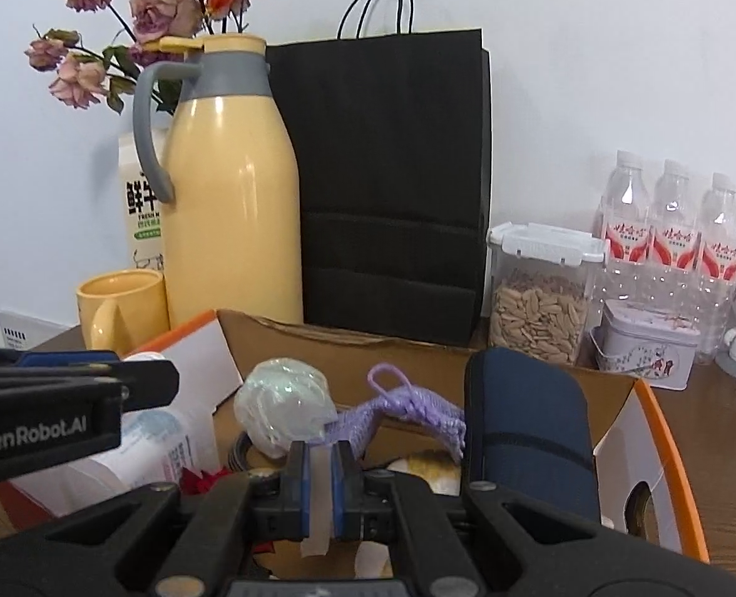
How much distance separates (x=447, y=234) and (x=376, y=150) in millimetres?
114

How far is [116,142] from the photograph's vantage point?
714 mm

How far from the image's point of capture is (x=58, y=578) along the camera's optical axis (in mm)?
44

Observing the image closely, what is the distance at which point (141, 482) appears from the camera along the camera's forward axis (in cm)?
19.1

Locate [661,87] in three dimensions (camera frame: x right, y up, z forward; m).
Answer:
(0.355, 0.259, 0.433)

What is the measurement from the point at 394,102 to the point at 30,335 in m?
1.06

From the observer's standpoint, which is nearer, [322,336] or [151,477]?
[151,477]

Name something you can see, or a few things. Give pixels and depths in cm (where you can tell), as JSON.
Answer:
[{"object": "purple knit pouch", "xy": [418, 403], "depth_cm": 17.7}, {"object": "dark navy roll", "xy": [525, 423], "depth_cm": 19.4}, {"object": "white bottle", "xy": [149, 447], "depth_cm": 20.3}, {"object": "clear-wrapped ball", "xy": [281, 398]}, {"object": "thin pale strip", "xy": [316, 516]}]

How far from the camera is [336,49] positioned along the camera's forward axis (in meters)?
0.46

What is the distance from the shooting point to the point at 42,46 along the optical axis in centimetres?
46.1

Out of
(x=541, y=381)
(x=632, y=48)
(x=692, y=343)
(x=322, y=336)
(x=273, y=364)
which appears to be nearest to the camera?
(x=541, y=381)

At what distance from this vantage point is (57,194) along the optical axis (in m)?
0.80

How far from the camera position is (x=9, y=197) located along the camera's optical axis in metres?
0.86

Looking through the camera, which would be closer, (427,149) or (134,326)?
(134,326)

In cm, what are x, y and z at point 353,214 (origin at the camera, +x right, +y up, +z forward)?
(-1.4, 9.2, 50.2)

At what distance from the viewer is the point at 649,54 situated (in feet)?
1.40

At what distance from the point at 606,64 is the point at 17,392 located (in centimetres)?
60.2

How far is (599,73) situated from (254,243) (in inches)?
17.40
